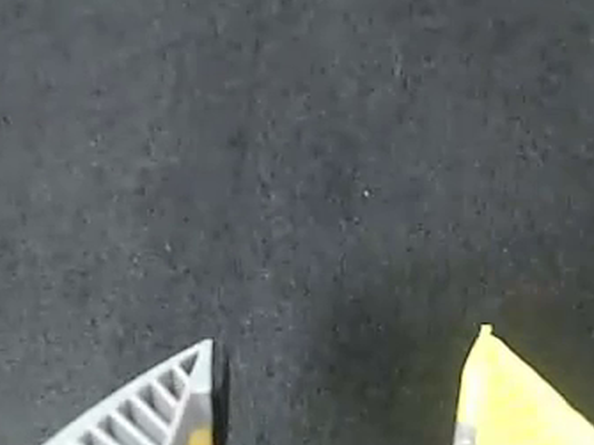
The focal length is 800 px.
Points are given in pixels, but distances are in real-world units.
[INFO] Euclidean the spot at pixel (29,172)–the spot at pixel (263,94): 4.9 cm
[INFO] camera range to the spot at pixel (263,94): 15.8 cm
[INFO] range to the spot at pixel (29,172): 16.0 cm
[INFO] depth at the spot at pixel (64,325): 15.6 cm
[INFO] point-to-point distance the spot at pixel (218,279)–the spot at pixel (543,398): 6.7 cm
[INFO] the spot at pixel (218,279) z distance from camera: 15.4 cm
